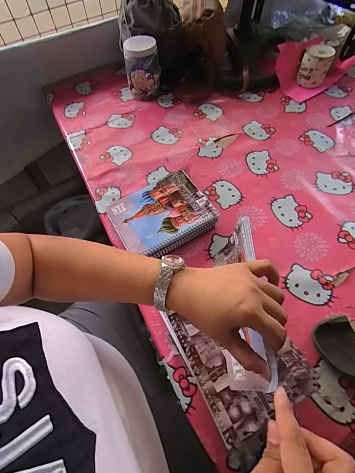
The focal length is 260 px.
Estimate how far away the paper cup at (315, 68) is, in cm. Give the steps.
Edges: (324, 43), (303, 87)
True size ≈ 15.3 cm
Apparent size = √((324 − 303)² + (87 − 43)²) = 49 px
Distance from the camera = focal length × true size / apparent size = 260 × 15.3 / 49 = 81.2 cm
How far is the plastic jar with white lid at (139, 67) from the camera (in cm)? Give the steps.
Edges: (137, 35), (147, 99)
True size ≈ 20.8 cm
Apparent size = √((147 − 137)² + (99 − 35)²) = 65 px
Distance from the camera = focal length × true size / apparent size = 260 × 20.8 / 65 = 83.2 cm
